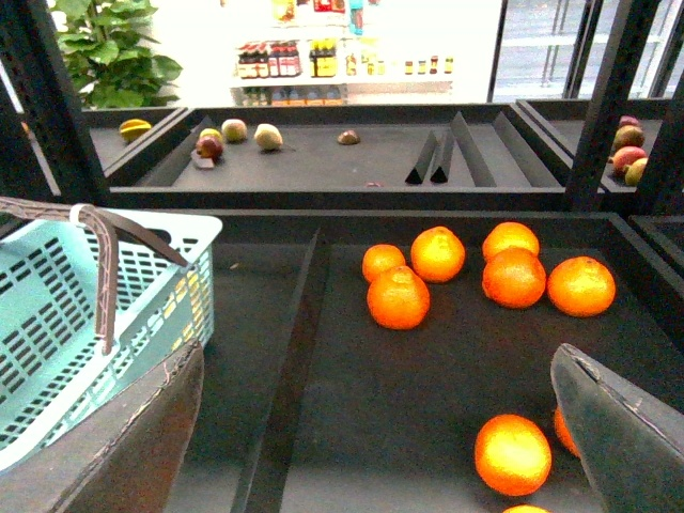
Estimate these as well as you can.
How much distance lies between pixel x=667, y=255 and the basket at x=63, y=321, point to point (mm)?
989
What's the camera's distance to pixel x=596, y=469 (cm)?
8.5
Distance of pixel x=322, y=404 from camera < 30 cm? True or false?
false
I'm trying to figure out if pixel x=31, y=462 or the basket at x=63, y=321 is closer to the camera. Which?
pixel x=31, y=462
